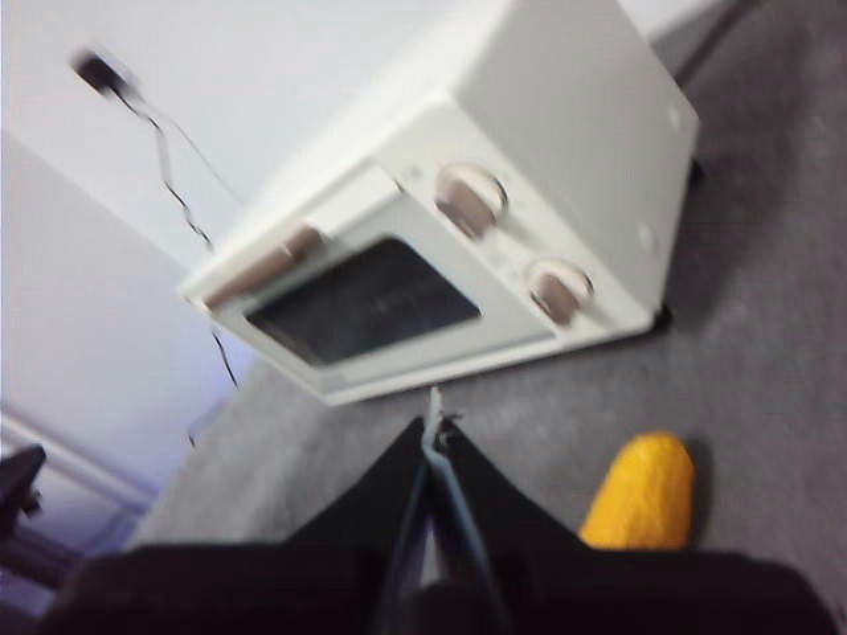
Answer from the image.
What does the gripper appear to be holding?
Nothing that can be seen
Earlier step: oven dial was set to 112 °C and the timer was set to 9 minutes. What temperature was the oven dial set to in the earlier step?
112 °C
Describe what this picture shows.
A tilted view past a dark gripper shows a white toaster oven with brown knobs and a brown handle on a grey surface, with a yellow-orange rounded object nearby.
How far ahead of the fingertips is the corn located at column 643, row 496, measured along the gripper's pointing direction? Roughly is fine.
4 in
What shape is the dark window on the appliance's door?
Rectangular with rounded corners
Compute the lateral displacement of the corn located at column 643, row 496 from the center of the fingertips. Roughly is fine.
4 in to the right
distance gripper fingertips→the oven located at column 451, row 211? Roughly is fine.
7 in
